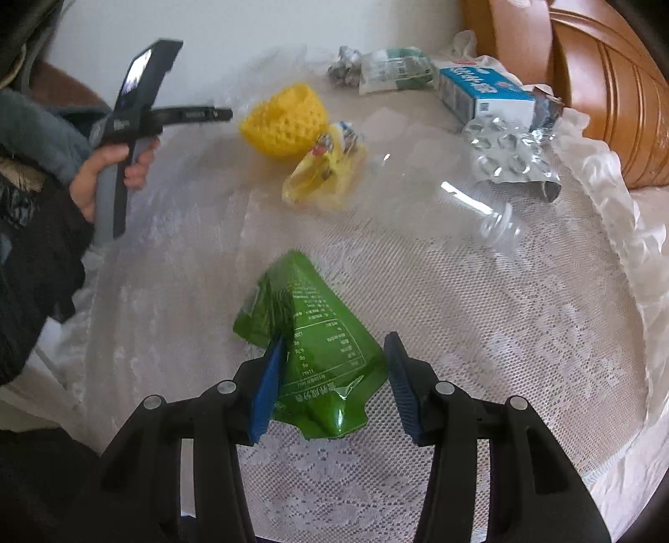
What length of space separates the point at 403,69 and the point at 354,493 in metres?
0.384

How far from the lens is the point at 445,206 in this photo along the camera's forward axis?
161 millimetres

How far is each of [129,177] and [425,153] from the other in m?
0.281

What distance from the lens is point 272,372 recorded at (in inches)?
3.52

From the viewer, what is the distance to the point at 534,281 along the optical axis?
12.3cm

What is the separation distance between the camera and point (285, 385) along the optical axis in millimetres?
97

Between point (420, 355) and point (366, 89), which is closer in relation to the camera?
point (420, 355)

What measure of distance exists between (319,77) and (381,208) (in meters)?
0.303

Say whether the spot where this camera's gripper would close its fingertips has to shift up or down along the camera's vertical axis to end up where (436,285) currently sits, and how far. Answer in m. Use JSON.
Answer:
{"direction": "up", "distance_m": 0.030}

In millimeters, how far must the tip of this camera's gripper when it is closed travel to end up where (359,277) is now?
46

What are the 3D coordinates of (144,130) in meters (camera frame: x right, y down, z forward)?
(-0.177, -0.135, 0.164)

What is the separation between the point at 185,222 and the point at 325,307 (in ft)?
0.694

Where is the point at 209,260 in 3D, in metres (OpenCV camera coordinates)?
(-0.105, -0.011, 0.199)

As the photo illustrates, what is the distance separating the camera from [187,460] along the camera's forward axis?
0.130 metres

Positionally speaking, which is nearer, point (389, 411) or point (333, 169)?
point (389, 411)

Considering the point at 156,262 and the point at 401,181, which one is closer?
the point at 401,181

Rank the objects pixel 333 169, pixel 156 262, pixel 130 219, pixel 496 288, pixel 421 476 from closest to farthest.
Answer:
pixel 421 476
pixel 496 288
pixel 333 169
pixel 156 262
pixel 130 219

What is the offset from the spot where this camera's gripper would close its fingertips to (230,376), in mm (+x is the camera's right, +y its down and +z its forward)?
(-70, 31, 22)

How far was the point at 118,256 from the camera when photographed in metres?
0.260

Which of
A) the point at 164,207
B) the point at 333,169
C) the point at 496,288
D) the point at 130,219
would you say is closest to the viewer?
the point at 496,288

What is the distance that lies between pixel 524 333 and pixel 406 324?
0.236ft

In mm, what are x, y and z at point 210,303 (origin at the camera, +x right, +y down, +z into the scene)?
(-95, 22, 180)

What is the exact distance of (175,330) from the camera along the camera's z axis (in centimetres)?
18.0

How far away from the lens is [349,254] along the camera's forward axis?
16.6 cm

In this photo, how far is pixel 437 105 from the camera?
21.0 cm

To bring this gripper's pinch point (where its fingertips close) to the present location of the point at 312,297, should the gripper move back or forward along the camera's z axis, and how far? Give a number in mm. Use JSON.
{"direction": "back", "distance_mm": 24}

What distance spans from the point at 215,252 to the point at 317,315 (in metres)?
0.140
